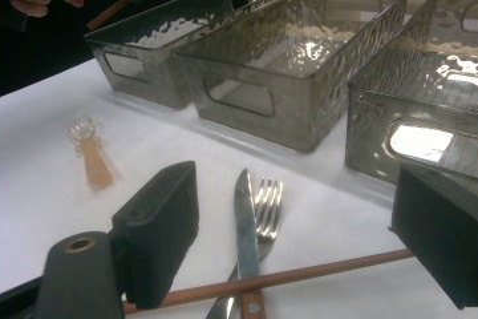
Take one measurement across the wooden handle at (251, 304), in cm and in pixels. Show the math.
Physical size ≈ 1.2 cm
Endpoints: (242, 304), (263, 304)
Apparent size = 263 - 242 = 21 px
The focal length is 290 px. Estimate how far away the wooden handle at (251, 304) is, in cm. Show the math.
Depth = focal length × physical size / apparent size = 290 × 1.2 / 21 = 16.6 cm
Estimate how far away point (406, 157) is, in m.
0.205
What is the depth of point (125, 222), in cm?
6.1
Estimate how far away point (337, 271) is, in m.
0.178
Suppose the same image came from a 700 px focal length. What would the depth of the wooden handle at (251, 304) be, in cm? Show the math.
Depth = focal length × physical size / apparent size = 700 × 1.2 / 21 = 40.0 cm
